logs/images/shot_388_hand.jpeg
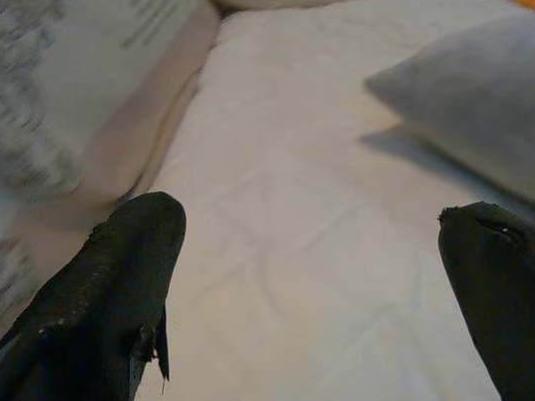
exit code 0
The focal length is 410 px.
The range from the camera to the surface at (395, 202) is 44.7 cm.
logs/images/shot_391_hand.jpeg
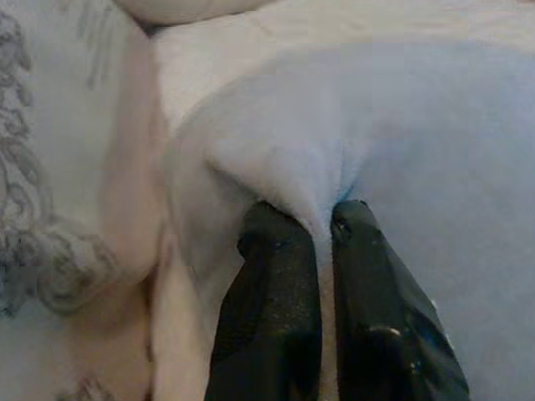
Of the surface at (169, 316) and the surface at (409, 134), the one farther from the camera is the surface at (169, 316).
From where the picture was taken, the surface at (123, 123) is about 56.3 cm away.
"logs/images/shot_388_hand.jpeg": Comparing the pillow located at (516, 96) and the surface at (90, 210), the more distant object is the surface at (90, 210).
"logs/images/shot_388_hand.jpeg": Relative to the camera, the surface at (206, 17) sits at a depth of 97.4 cm.
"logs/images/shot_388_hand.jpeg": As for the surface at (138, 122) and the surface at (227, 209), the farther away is the surface at (138, 122).
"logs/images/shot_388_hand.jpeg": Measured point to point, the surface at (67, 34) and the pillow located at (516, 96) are 46.7 cm apart.
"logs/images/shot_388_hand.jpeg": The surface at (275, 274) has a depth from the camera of 38.6 cm.
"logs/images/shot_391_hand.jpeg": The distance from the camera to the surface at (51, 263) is 24.9 cm.
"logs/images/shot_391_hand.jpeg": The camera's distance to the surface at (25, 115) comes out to 31.4 cm.
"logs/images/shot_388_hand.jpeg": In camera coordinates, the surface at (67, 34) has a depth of 45.6 cm.
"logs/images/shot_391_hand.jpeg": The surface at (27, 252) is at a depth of 23.1 cm.
